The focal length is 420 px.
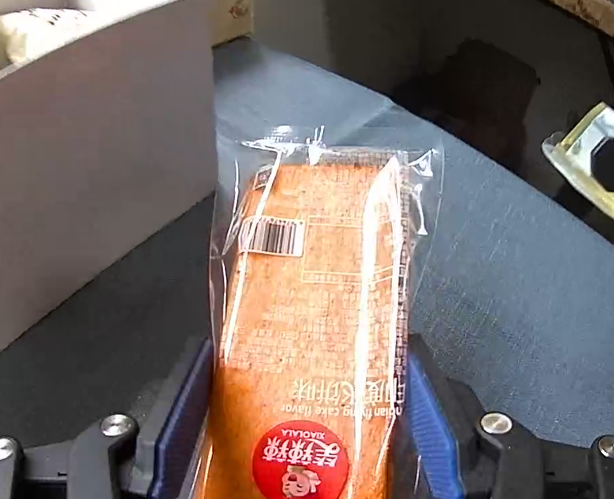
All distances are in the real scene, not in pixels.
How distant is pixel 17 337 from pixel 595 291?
1.089 feet

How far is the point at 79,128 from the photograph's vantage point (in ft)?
0.446

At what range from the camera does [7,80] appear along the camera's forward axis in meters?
0.100

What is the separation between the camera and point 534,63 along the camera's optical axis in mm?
947

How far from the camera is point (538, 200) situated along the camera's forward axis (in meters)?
0.260

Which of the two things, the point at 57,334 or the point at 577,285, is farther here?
the point at 577,285

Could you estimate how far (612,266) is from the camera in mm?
232

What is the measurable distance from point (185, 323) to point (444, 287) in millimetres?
132

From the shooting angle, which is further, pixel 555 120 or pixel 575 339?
pixel 555 120

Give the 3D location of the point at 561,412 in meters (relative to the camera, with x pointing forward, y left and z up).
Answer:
(0.170, -0.129, -0.084)

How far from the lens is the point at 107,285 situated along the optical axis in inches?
7.56

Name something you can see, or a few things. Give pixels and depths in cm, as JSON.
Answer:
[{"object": "blue cloth", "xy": [516, 308], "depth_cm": 20.6}, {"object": "orange cake packet", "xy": [315, 328], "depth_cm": 11.8}]

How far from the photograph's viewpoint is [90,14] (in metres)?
0.196

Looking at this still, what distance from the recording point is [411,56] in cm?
101.3

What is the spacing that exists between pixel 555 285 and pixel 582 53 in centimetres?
99.9

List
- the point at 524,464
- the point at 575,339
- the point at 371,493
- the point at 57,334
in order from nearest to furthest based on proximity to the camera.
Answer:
1. the point at 524,464
2. the point at 371,493
3. the point at 57,334
4. the point at 575,339

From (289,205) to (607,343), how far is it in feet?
0.678

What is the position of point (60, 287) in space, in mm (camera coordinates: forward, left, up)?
(175, 119, -19)
